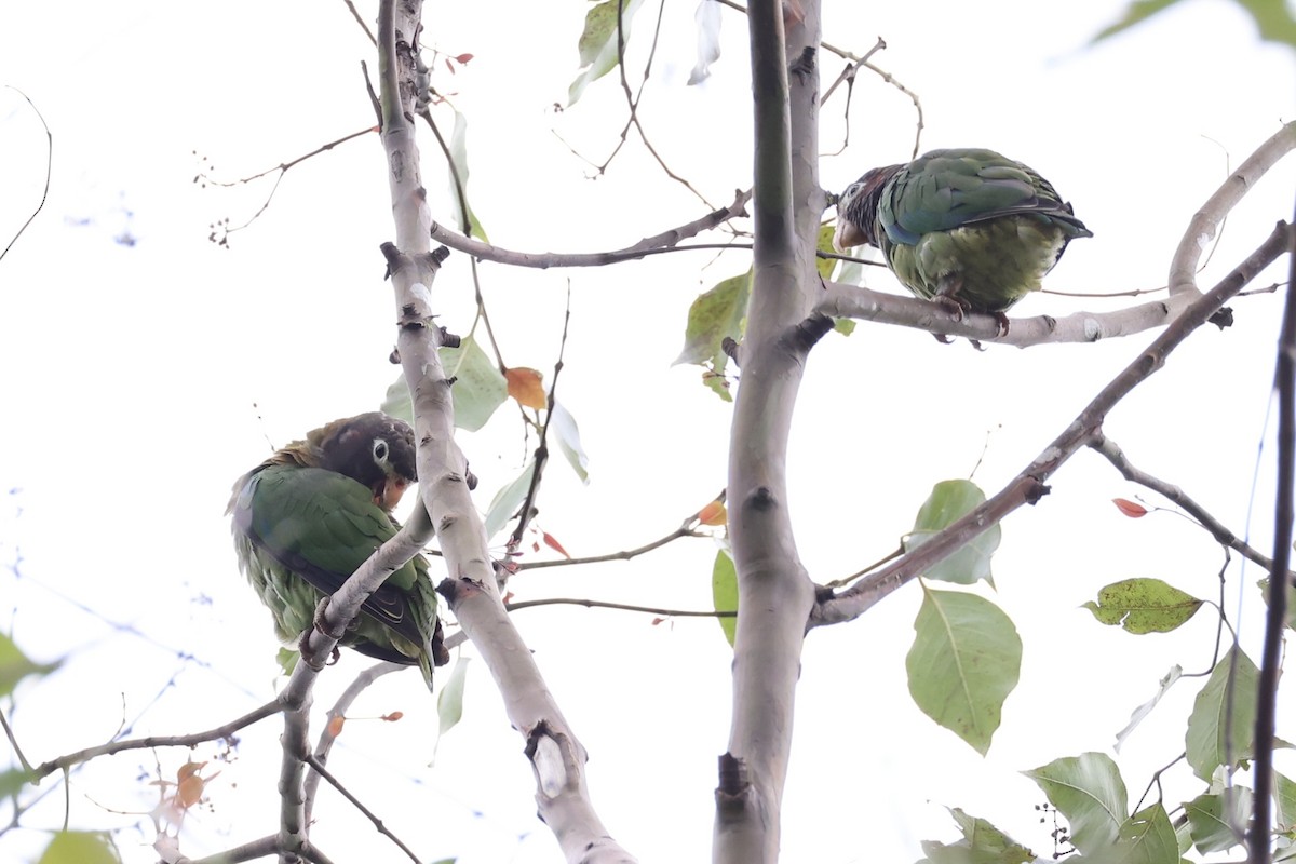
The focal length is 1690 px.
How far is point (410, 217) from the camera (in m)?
1.238
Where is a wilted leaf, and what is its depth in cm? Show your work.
Location: (963, 663)
Endpoints: (954, 591), (977, 752)
Size in the image = √((977 - 954)² + (752 - 591)²) = 163 px
Physical size ≈ 11.5 cm
Depth = focal length · physical size / size in the image = 1690 · 11.5 / 163 = 119.2 cm
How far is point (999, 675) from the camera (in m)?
1.189
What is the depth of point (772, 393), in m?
1.009
